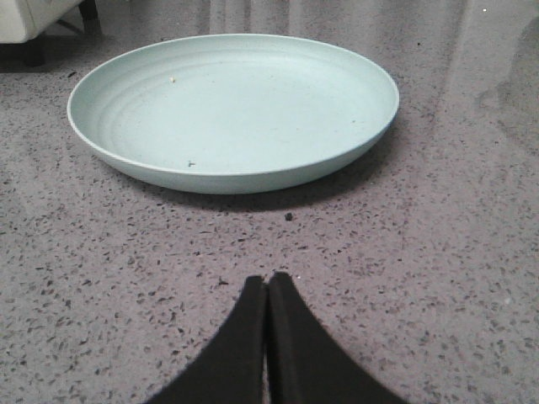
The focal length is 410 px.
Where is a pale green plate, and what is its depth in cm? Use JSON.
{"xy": [232, 106], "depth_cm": 29.0}
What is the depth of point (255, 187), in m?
0.19
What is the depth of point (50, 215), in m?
0.20
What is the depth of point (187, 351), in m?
0.15
